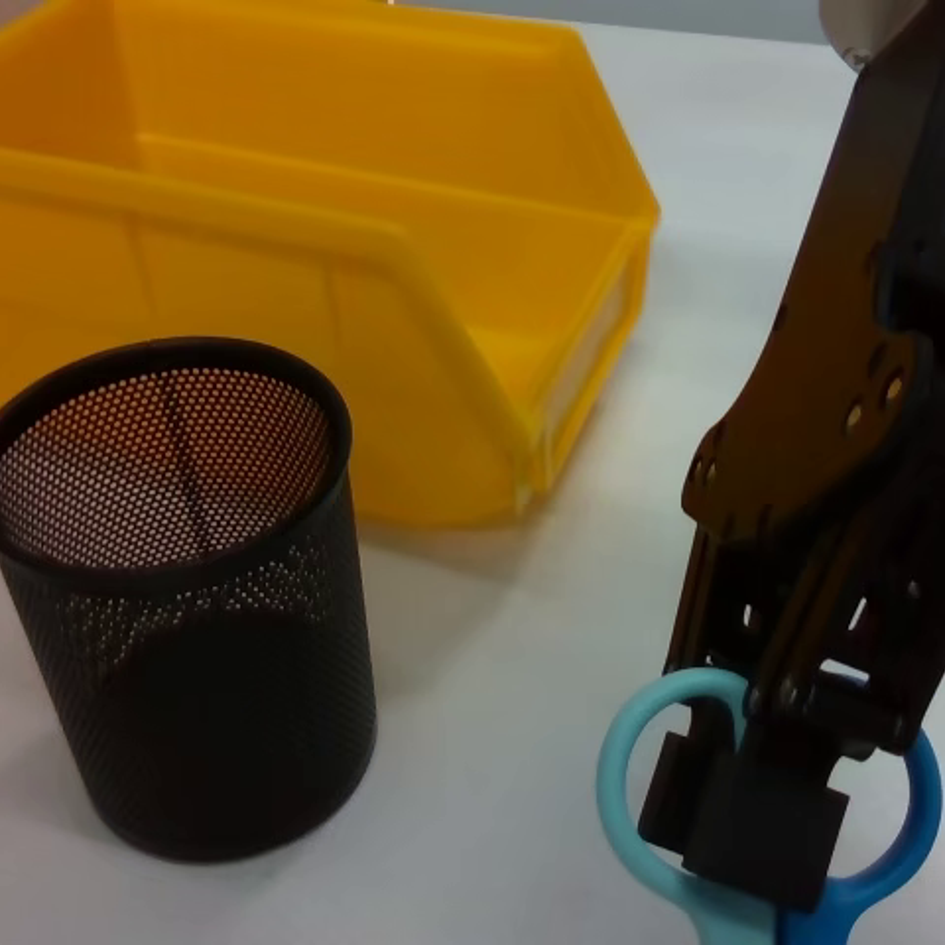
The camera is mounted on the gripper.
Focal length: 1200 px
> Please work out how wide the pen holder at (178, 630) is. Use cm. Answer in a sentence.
To fit around the pen holder at (178, 630), the fingers should spread 7.6 cm.
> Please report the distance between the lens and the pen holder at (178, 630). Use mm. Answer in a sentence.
From where the picture was taken, the pen holder at (178, 630) is about 249 mm away.
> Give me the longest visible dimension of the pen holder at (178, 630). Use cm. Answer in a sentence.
The longest visible dimension of the pen holder at (178, 630) is 13.0 cm.
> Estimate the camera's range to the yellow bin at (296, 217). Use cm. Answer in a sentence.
In camera coordinates, the yellow bin at (296, 217) has a depth of 31.1 cm.
